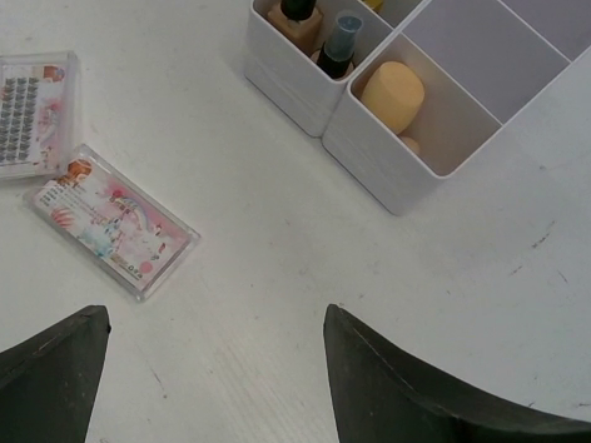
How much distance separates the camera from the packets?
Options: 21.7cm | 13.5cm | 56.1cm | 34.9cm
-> 34.9cm
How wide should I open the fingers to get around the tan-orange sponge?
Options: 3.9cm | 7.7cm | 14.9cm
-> 3.9cm
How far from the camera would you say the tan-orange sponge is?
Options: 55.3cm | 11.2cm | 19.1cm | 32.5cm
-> 32.5cm
